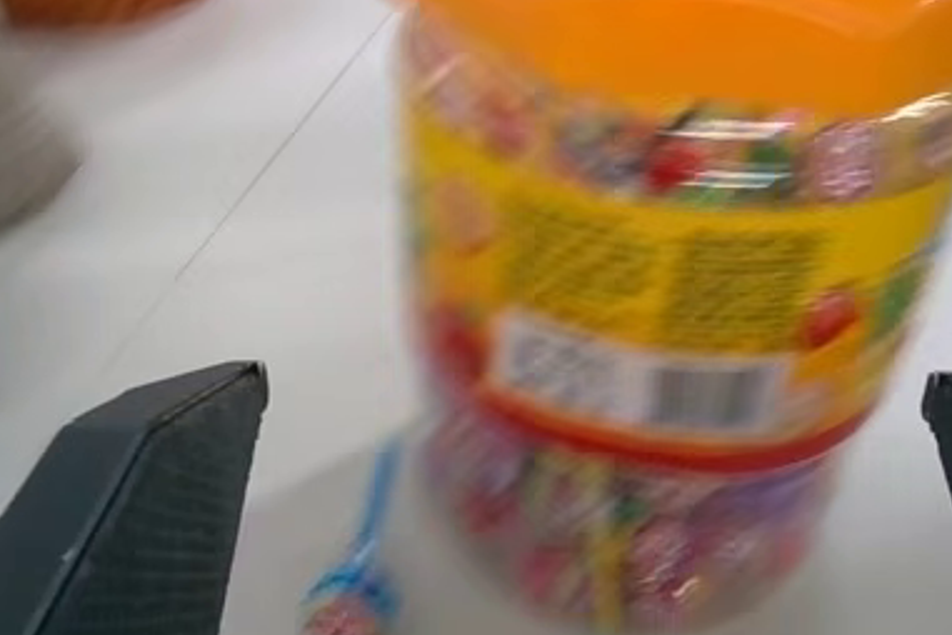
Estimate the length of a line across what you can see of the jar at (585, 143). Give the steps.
Physical size ≈ 11.5 cm
Edges: (400, 65), (922, 286)
Size in the image = √((922 - 400)² + (286 - 65)²) = 567 px
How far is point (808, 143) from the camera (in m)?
0.16
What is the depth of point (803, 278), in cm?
18.0
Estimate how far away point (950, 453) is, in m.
0.10
